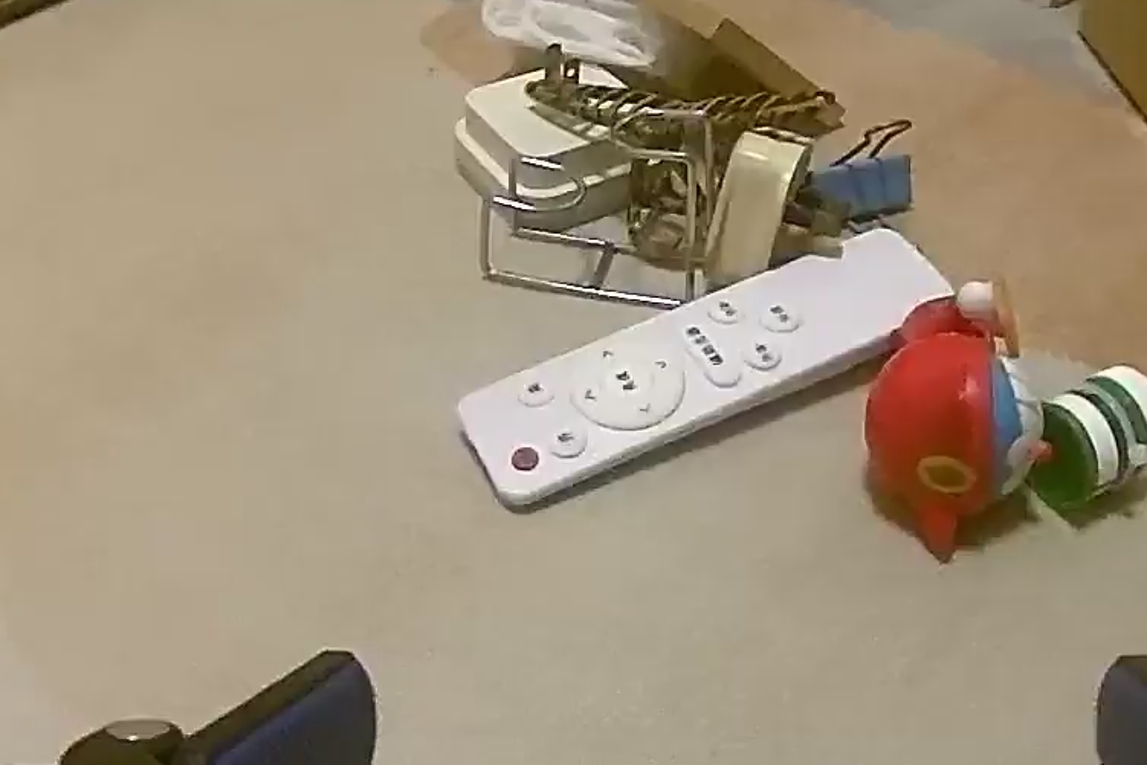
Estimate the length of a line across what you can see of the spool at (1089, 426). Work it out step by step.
Real size ≈ 2.8 cm
Endpoints: (1069, 391), (1122, 484)
Size in pixels = √((1122 − 1069)² + (484 − 391)²) = 107 px
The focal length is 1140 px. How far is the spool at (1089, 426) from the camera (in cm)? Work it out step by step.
Depth = focal length × real size / size in pixels = 1140 × 2.8 / 107 = 29.8 cm
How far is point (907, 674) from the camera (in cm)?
26.0
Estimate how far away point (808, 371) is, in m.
0.314
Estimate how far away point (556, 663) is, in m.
0.255
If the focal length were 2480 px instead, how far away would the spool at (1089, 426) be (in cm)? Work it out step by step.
Depth = focal length × real size / size in pixels = 2480 × 2.8 / 107 = 64.9 cm
